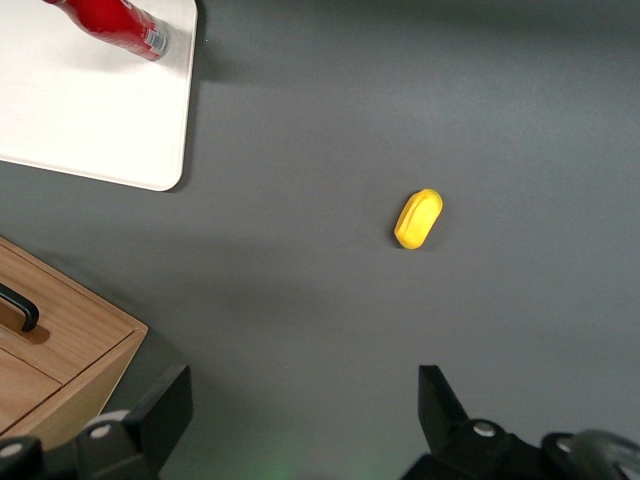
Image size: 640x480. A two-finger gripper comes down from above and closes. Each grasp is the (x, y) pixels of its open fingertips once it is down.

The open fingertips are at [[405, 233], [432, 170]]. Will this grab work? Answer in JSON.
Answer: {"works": false, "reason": "finger_hits_object"}

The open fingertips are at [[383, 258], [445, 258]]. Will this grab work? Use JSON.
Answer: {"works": false, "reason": "misses"}

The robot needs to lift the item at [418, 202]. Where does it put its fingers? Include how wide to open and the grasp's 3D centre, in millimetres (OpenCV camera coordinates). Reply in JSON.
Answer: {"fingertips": [[384, 216], [447, 216]], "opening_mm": 83, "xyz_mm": [121, -32, 511]}

